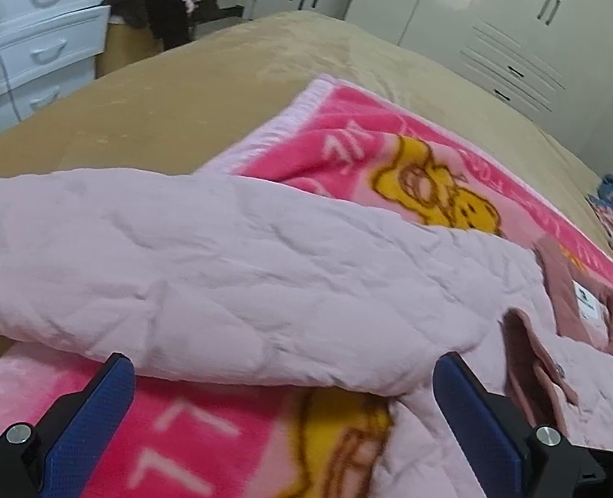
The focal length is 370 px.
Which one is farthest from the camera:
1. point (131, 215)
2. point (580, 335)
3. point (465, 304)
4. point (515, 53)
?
point (515, 53)

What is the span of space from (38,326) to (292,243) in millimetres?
178

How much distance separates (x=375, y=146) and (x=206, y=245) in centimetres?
28.9

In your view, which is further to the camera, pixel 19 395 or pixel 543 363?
pixel 543 363

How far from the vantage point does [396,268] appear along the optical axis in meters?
0.282

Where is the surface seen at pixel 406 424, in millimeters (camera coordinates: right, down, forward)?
(67, 114, 214)

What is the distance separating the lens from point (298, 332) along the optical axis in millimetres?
205

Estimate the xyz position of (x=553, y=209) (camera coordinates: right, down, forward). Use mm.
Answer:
(518, -85, 640)

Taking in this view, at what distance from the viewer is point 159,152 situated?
0.356 meters

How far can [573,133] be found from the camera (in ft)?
6.899

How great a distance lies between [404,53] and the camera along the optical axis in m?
1.248

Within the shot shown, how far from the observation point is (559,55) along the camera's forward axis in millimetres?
1800

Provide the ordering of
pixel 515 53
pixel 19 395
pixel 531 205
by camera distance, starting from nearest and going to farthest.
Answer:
pixel 19 395, pixel 531 205, pixel 515 53

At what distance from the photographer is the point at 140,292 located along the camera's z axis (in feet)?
0.634

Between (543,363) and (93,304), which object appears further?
(543,363)

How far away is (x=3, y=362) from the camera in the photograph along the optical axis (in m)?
0.157

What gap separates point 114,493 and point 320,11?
3.253 meters

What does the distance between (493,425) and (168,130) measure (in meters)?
0.417

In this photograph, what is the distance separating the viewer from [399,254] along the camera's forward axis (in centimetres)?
29.7

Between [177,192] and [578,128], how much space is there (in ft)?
9.589

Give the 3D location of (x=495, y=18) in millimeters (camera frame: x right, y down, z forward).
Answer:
(1257, -1496, 1815)

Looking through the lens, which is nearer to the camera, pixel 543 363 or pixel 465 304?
pixel 543 363
